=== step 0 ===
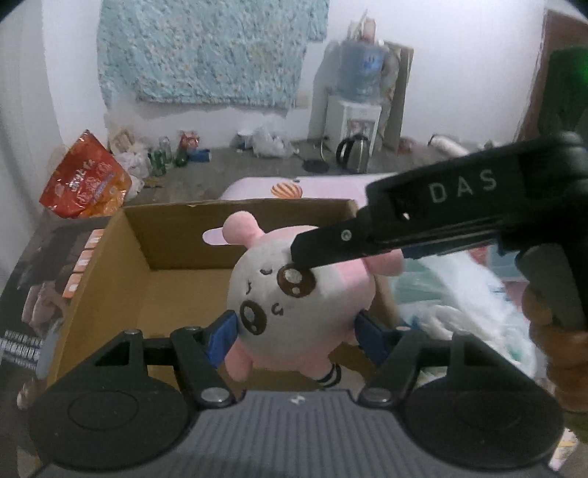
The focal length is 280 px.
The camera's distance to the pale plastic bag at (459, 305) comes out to 0.22 metres.
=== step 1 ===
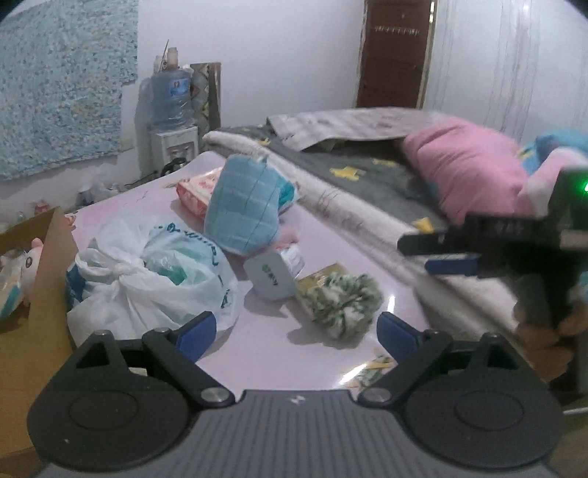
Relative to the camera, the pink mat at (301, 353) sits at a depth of 0.30 metres.
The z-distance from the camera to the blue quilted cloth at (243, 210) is 0.40 metres.
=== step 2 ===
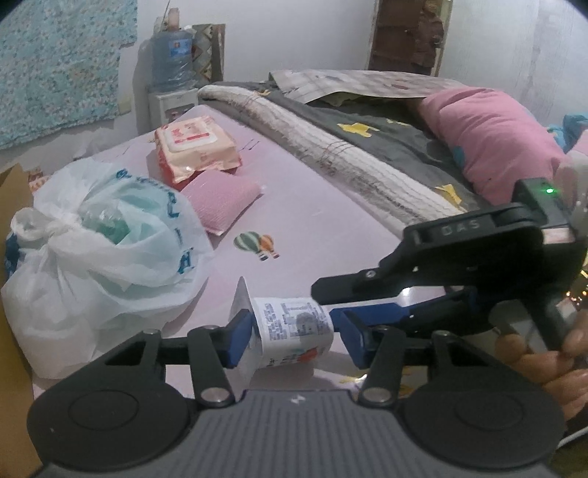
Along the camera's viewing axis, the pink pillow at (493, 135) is 0.34 metres out.
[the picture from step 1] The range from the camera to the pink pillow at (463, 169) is 0.45 metres.
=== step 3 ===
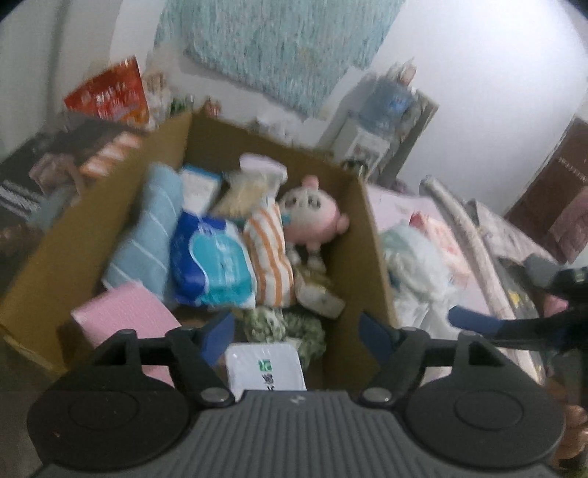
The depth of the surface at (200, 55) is 1.27 metres.
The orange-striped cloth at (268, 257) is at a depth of 0.30 metres.
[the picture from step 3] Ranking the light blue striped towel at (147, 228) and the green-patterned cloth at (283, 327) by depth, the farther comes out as the green-patterned cloth.
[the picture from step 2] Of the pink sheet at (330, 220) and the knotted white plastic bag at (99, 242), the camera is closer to the knotted white plastic bag.
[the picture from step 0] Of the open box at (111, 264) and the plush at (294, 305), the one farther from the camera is the open box.
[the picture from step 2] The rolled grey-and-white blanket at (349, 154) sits 0.38 metres from the camera.
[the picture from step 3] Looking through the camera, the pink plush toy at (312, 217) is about 0.36 metres away.
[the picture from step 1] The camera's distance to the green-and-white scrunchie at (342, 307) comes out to 0.30 metres.
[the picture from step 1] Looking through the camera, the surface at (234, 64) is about 1.58 metres away.
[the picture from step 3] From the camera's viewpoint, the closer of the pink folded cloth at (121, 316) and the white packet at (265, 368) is the pink folded cloth.
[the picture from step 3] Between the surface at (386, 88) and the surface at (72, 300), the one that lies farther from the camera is the surface at (386, 88).
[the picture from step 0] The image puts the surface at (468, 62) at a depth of 1.39 metres.
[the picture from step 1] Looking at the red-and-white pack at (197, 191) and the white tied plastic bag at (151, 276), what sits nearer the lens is the white tied plastic bag.
